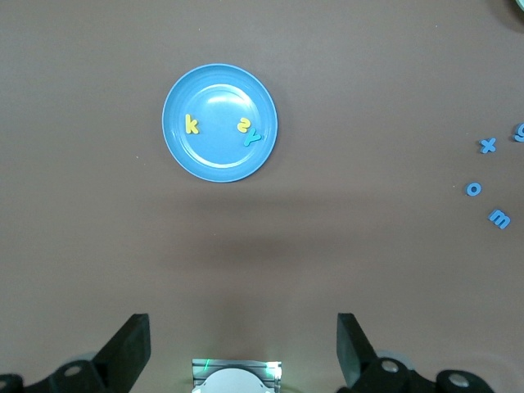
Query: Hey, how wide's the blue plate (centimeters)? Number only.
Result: 19.8
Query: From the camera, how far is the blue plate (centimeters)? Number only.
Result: 57.3
